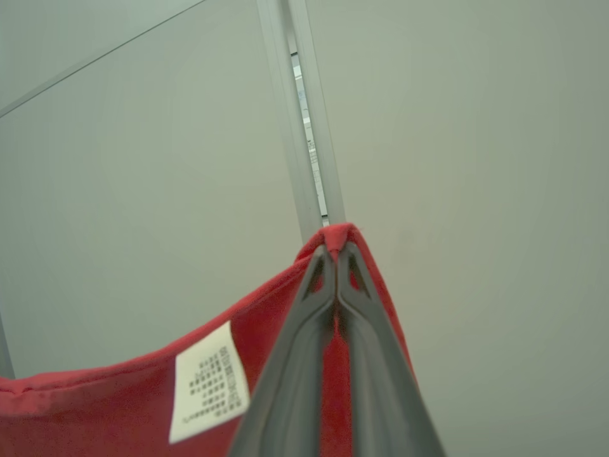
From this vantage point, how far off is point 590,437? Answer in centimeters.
About 39.4 centimeters
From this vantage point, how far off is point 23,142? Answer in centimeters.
About 71.5 centimeters
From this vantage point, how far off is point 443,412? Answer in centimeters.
About 47.2 centimeters
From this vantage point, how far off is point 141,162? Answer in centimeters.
About 58.9 centimeters
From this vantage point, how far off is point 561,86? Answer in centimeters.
About 38.3 centimeters
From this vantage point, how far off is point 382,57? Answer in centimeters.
About 46.3 centimeters
